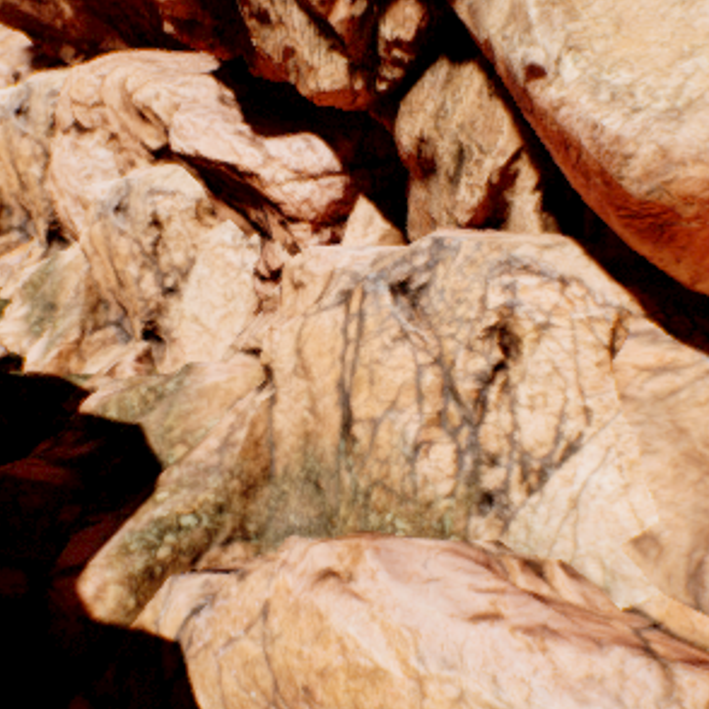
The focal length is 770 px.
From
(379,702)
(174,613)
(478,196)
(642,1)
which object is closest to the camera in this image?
(379,702)

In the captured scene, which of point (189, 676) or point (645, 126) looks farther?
point (189, 676)

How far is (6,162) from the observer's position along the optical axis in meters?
34.7

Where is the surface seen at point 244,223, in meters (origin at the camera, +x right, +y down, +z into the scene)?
(-3.70, -4.36, 25.23)

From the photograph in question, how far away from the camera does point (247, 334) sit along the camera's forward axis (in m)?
21.3

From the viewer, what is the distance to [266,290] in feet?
80.3

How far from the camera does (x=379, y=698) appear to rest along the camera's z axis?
34.7ft

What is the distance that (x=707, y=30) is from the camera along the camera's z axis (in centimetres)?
1103

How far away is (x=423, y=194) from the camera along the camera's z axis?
62.4 feet

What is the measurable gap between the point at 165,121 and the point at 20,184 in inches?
526

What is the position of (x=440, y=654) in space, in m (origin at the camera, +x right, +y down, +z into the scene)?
(1.11, 4.01, 10.51)

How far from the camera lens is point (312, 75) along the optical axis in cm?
1741

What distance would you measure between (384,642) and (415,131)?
11.1 metres

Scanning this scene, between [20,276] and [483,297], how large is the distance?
89.1ft

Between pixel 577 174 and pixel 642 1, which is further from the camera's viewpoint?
pixel 577 174

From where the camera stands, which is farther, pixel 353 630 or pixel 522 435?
pixel 522 435

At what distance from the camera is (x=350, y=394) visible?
50.2 feet

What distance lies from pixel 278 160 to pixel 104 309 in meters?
10.8

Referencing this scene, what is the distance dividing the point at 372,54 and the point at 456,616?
12.0 meters

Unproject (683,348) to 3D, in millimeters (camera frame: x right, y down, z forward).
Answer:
(5593, -116, 13659)

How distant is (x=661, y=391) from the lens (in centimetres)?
1331

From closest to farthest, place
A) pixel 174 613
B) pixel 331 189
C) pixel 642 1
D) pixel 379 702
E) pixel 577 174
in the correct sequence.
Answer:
pixel 379 702 < pixel 642 1 < pixel 577 174 < pixel 174 613 < pixel 331 189

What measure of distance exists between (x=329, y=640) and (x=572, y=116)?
8286 millimetres
